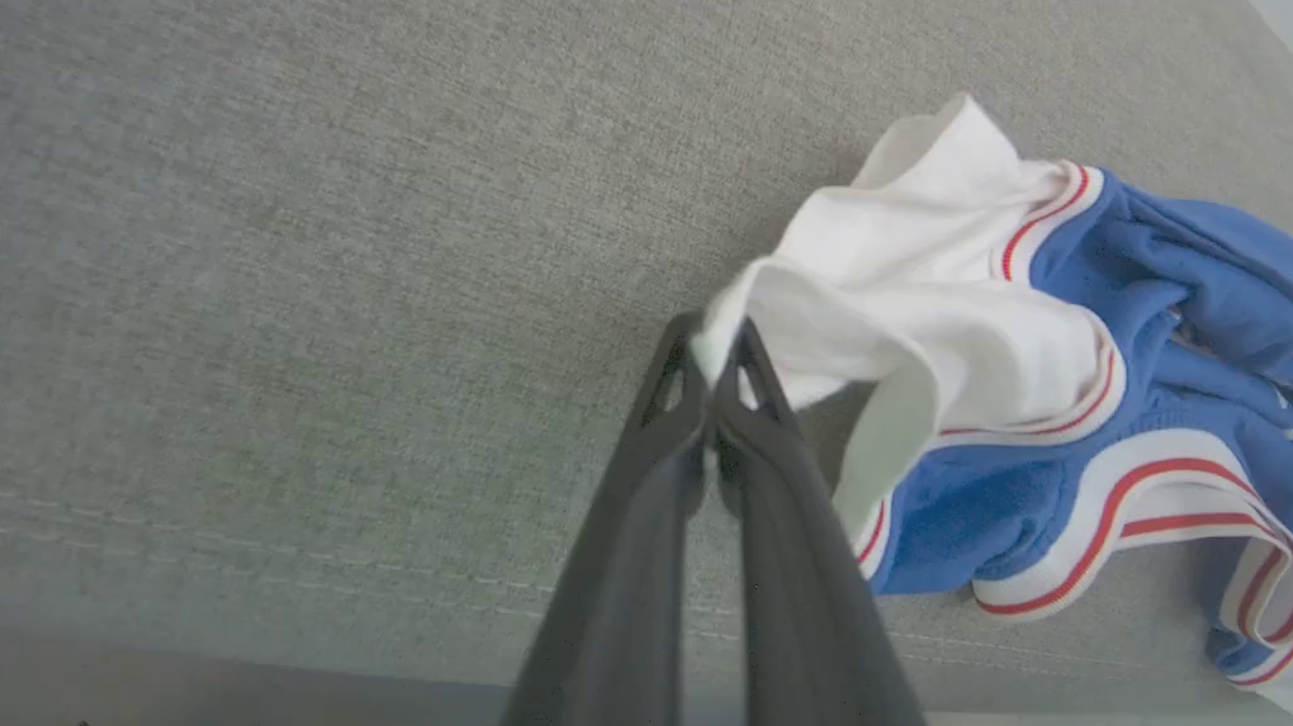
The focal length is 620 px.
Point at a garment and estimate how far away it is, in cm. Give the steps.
Pixel: (1141, 370)
Edges: (1001, 616), (1173, 201)
Apparent span = √((1173 - 1001)² + (616 - 201)²) = 449 px
True span ≈ 13.3 cm
Depth = focal length × true span / apparent span = 620 × 13.3 / 449 = 18.4 cm
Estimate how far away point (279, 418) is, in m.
0.114
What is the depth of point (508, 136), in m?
0.134
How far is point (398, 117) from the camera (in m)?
0.125
